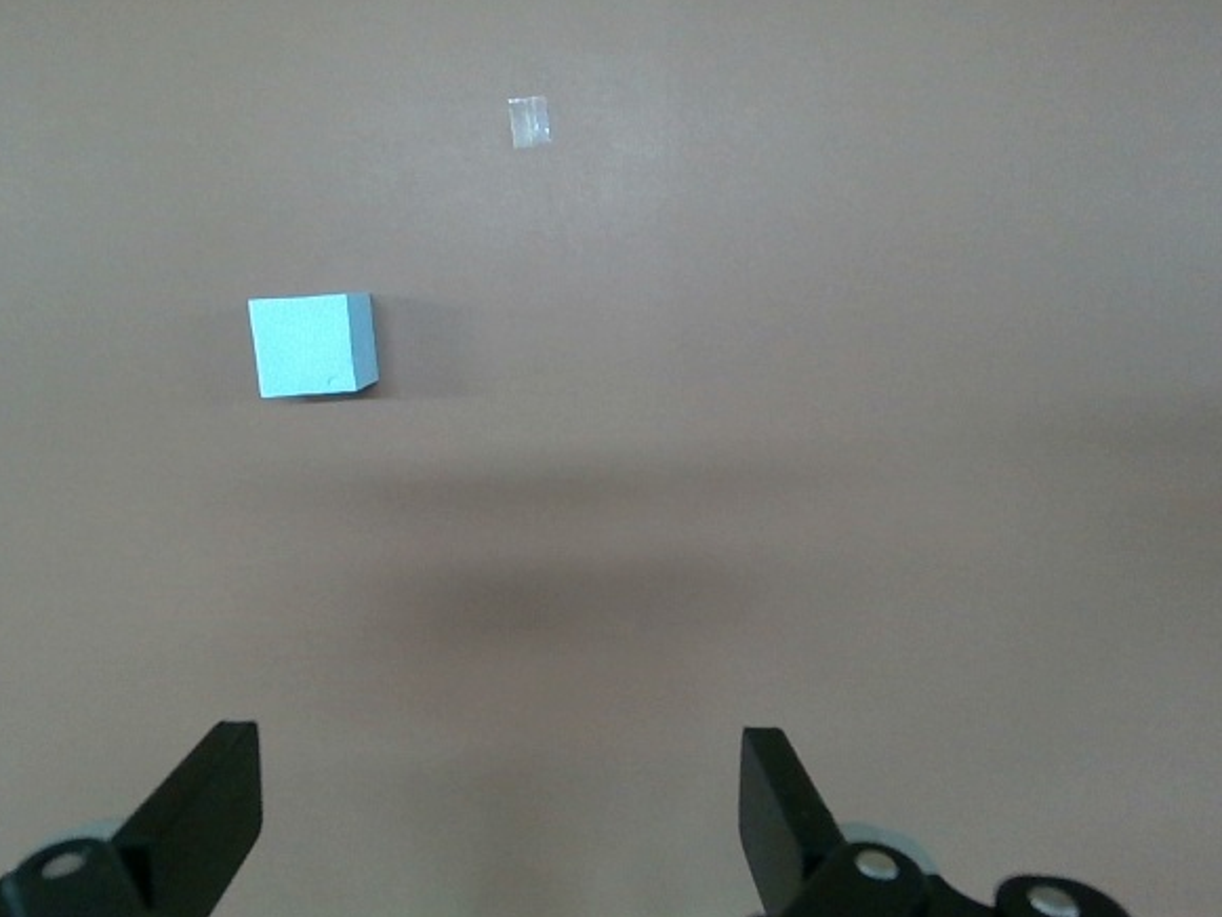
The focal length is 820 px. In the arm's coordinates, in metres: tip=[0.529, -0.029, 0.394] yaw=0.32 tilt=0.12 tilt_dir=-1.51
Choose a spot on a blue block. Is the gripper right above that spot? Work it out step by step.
Blue block: at (312, 339)
Going straight down, the gripper lands at: (557, 407)
Offset right in the image ≈ -0.147 m
Offset up in the image ≈ 0.054 m
Image right, in the arm's axes = (cos(yaw), sin(yaw)) = (cos(0.32), sin(0.32)) = (0.949, 0.315)
Image up, in the arm's axes = (-sin(yaw), cos(yaw)) = (-0.315, 0.949)
Move = offset right × image right + offset up × image up = -0.147 × (0.949, 0.315) + 0.054 × (-0.315, 0.949) = (-0.157, 0.005) m
Target = tip + move = (0.529, -0.029) + (-0.157, 0.005) = (0.372, -0.024) m
Length of the move = √((-0.157)² + 0.005²) = 0.157 m
Lined up (within 0.02 m)? 0.157 ≥ 0.02, so no
